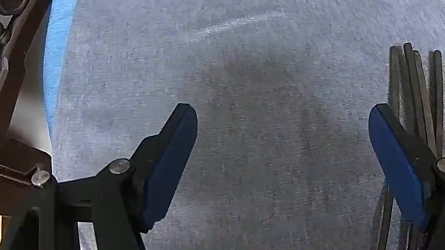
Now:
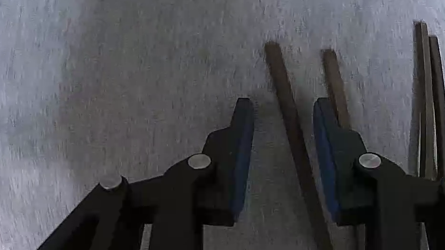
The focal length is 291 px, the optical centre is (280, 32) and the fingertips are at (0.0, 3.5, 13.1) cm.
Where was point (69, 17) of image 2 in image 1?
[140, 61]
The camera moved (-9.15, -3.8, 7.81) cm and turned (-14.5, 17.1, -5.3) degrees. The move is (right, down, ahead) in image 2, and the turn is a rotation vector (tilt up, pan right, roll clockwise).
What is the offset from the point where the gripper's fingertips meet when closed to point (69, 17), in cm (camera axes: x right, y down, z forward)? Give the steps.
In image 1: (140, 61)
Lens distortion: too large to triangulate
Depth: about 11.7 cm
Right of the camera: about -10.6 cm
Down from the camera: about -0.8 cm
From the fingertips = (right, down, depth) - fingertips = (-10.6, -0.8, 11.7) - (0.0, 3.5, 13.1) = (-10.6, -4.3, -1.4) cm
Is that point where the fingertips would close? no
